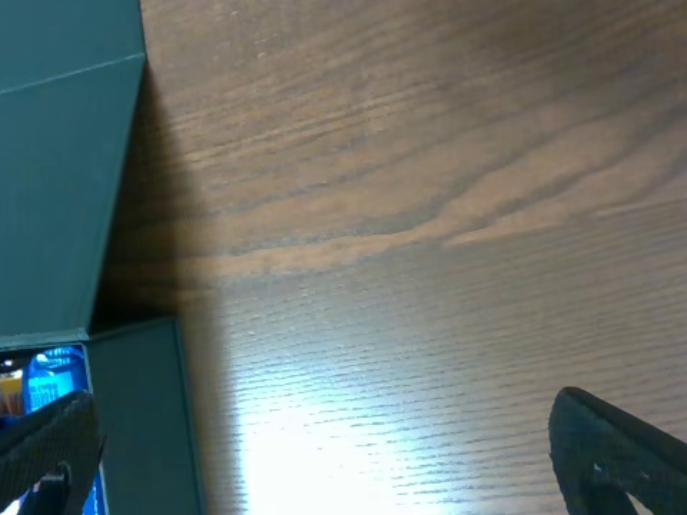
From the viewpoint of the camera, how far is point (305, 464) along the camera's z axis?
277mm

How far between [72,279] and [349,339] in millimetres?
150

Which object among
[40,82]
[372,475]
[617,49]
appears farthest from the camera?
[40,82]

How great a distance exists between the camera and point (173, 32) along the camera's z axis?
28.3 centimetres

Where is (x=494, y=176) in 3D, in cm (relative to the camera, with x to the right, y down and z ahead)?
(8.0, -4.3, 25.2)

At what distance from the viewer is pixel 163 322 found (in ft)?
0.899

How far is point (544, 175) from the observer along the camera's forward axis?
247 mm

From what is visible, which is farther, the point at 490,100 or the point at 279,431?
the point at 279,431

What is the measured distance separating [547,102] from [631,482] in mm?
216

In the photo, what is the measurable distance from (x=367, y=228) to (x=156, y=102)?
6.16 inches

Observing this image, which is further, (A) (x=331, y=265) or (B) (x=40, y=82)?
(B) (x=40, y=82)

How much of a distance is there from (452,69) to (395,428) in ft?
0.662

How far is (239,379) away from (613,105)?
25.5 cm

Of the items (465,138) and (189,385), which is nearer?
(465,138)

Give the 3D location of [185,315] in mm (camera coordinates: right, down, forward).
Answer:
(-100, 37, 288)

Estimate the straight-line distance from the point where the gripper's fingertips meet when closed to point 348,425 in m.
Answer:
0.188

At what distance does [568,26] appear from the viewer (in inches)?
9.56

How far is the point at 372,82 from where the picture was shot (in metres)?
0.262

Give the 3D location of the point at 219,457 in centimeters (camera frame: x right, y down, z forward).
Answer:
(-7.8, 12.5, 28.7)

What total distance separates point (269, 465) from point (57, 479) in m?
0.219

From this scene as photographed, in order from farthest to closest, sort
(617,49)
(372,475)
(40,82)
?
1. (40,82)
2. (372,475)
3. (617,49)

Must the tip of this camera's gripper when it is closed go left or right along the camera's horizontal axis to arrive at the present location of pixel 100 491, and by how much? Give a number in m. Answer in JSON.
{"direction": "left", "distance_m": 0.110}

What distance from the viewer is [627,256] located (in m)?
0.242

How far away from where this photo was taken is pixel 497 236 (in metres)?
0.253

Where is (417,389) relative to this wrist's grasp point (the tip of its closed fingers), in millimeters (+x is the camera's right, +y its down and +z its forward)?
(47, 40, 169)

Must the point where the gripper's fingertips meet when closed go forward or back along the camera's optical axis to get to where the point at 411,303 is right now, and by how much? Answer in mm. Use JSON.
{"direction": "forward", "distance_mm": 168}

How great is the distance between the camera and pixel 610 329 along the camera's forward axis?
24.4cm
